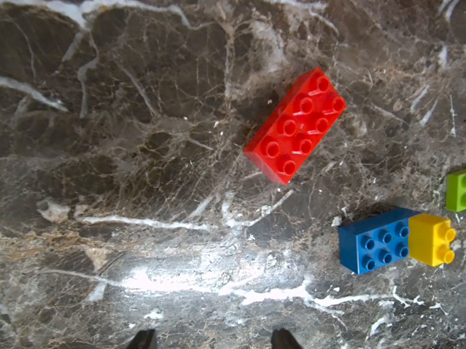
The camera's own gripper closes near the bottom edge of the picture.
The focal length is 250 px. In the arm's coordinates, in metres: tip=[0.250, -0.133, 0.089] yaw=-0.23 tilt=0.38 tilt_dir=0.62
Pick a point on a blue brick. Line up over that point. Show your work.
Blue brick: at (373, 239)
Where the gripper would land: (182, 258)
Offset right in the picture ≈ 0.139 m
Offset up in the picture ≈ 0.008 m
Picture right, in the arm's axes = (cos(yaw), sin(yaw)) = (cos(-0.23), sin(-0.23)) = (0.974, -0.228)
Picture up, in the arm's axes = (-sin(yaw), cos(yaw)) = (0.228, 0.974)
Move = offset right · picture right + offset up · picture up = 0.139 · (0.974, -0.228) + 0.008 · (0.228, 0.974) = (0.137, -0.024) m
Goal = tip + move = (0.250, -0.133) + (0.137, -0.024) = (0.387, -0.157) m
Length of the move = √(0.137² + (-0.024)²) = 0.139 m
Lined up before moving (within 0.02 m)? 0.139 ≥ 0.02, so no
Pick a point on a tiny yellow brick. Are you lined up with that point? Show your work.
Tiny yellow brick: at (432, 234)
Where the gripper would land: (182, 258)
Offset right in the picture ≈ 0.175 m
Offset up in the picture ≈ 0.012 m
Picture right, in the arm's axes = (cos(yaw), sin(yaw)) = (cos(-0.23), sin(-0.23)) = (0.974, -0.228)
Picture up, in the arm's axes = (-sin(yaw), cos(yaw)) = (0.228, 0.974)
Move = offset right · picture right + offset up · picture up = 0.175 · (0.974, -0.228) + 0.012 · (0.228, 0.974) = (0.173, -0.028) m
Goal = tip + move = (0.250, -0.133) + (0.173, -0.028) = (0.423, -0.161) m
Length of the move = √(0.173² + (-0.028)²) = 0.175 m
Lined up (within 0.02 m)? 0.175 ≥ 0.02, so no
